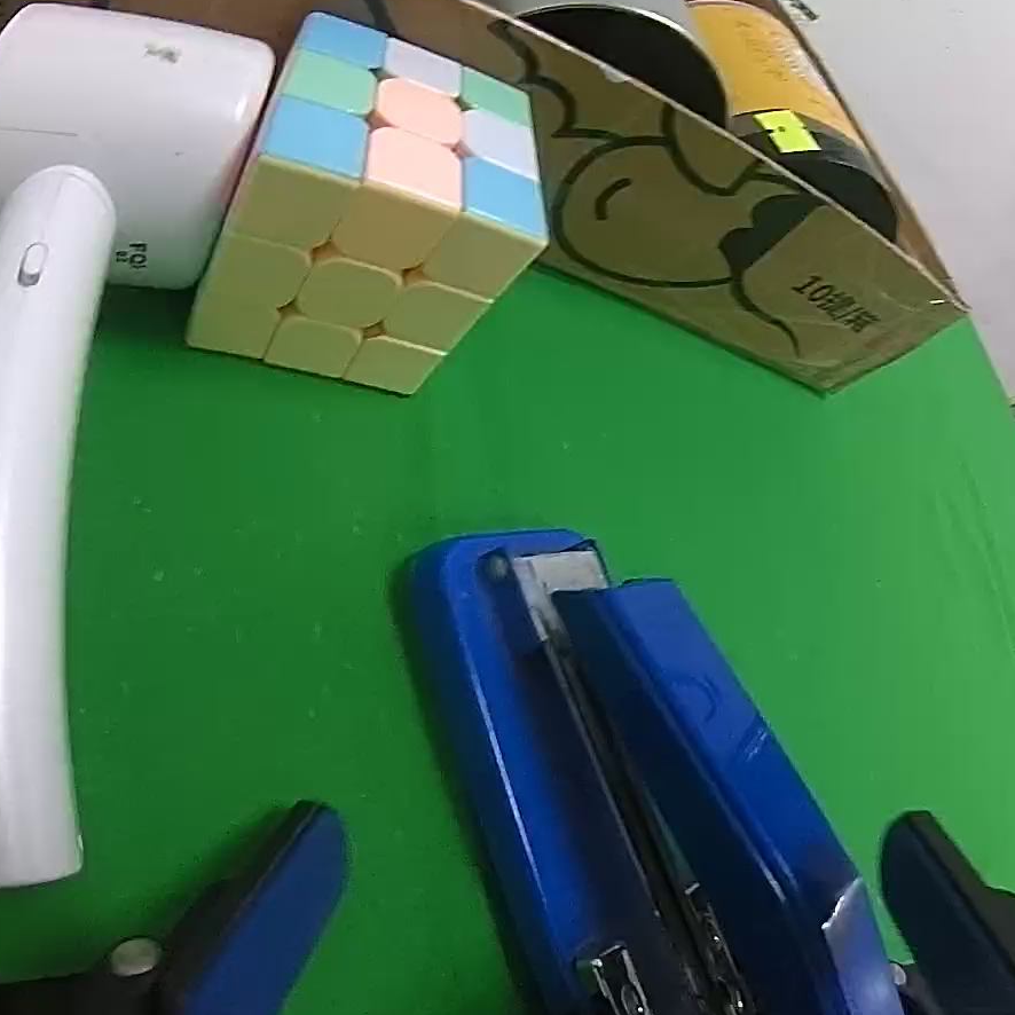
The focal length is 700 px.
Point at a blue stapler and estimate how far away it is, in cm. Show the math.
Location: (685, 901)
Endpoints: (495, 875), (793, 767)
Apparent size = √((793 − 495)² + (875 − 767)²) = 317 px
Actual size ≈ 6.4 cm
Depth = focal length × actual size / apparent size = 700 × 6.4 / 317 = 14.1 cm
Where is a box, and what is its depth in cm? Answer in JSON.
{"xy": [666, 213], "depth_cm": 18.6}
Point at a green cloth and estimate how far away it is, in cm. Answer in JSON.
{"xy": [870, 555], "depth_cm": 29.6}
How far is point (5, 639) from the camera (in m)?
0.06
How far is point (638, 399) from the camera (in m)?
0.22
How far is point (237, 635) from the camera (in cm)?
12.3
